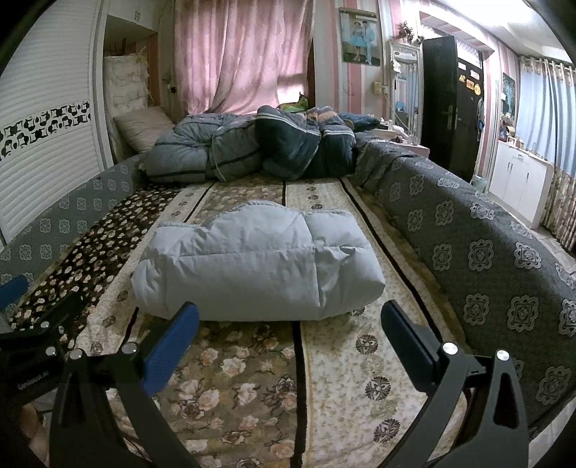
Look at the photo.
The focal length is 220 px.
the surface at 207,55 observed depth - 151.1 cm
the surface at 225,319 / the surface at 171,409 distance - 22.7 cm
the surface at 275,279 depth estimate - 40.8 cm
point-to-point distance the surface at 275,279–the surface at 404,246 - 44.5 cm
camera-to-surface at 272,368 distance - 36.2 cm
